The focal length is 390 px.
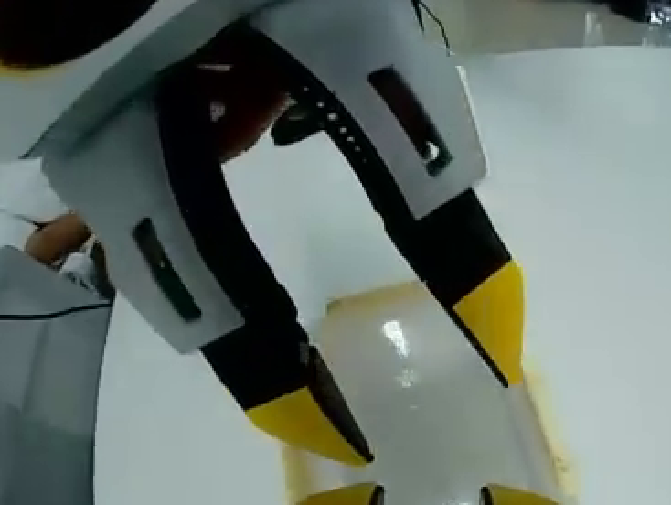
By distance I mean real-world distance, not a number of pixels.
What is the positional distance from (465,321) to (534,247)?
0.691 feet

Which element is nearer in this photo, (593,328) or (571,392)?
(571,392)

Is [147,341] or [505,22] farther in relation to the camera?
[505,22]

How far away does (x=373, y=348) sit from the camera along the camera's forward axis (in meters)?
0.26

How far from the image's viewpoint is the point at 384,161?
8.1 cm

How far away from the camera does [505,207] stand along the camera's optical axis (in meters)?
0.31

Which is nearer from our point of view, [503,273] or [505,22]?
[503,273]

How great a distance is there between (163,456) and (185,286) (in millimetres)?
243

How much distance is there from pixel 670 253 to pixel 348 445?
291mm

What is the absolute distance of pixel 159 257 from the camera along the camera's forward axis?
0.09 meters

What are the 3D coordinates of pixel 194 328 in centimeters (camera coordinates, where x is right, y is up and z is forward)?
(-3.6, -1.8, 9.2)

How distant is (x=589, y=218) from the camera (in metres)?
0.27

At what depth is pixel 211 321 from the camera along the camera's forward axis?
9.1cm

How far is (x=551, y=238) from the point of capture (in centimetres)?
26.9

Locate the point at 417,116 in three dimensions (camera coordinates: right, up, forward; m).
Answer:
(0.017, 0.030, 0.079)

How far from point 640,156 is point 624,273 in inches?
6.97

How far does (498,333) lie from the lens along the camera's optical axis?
9.8cm
